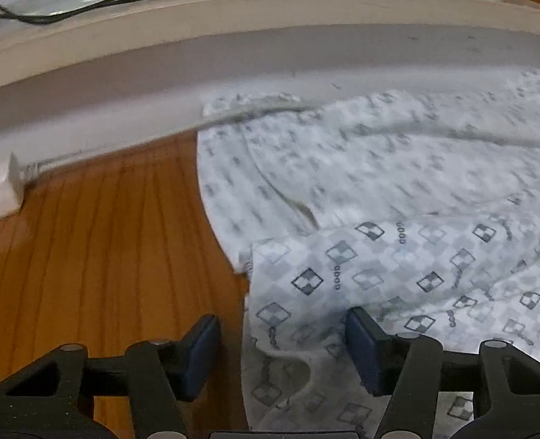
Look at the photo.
[INFO] the spot at <373, 272> depth estimate: 6 in.
[INFO] the spot at <287, 295> camera range: 6 in.
[INFO] camera depth of the spot at <273, 113>: 12 in.
[INFO] the spot at <212, 161> camera distance: 11 in.
[INFO] viewer distance to the spot at <129, 160>: 11 in.
[INFO] farther of the spot at <237, 394> and the spot at <431, 92>: The spot at <431, 92>.
[INFO] Euclidean the spot at <431, 92>–the spot at <237, 394>: 13 in.
